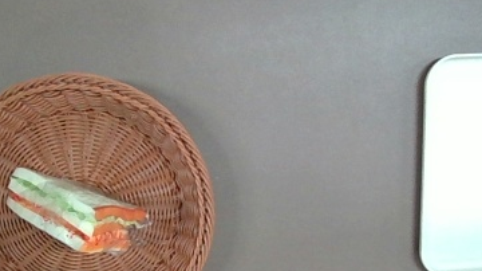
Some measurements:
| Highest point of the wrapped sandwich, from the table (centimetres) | 11.8 |
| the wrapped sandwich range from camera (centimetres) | 50.5 |
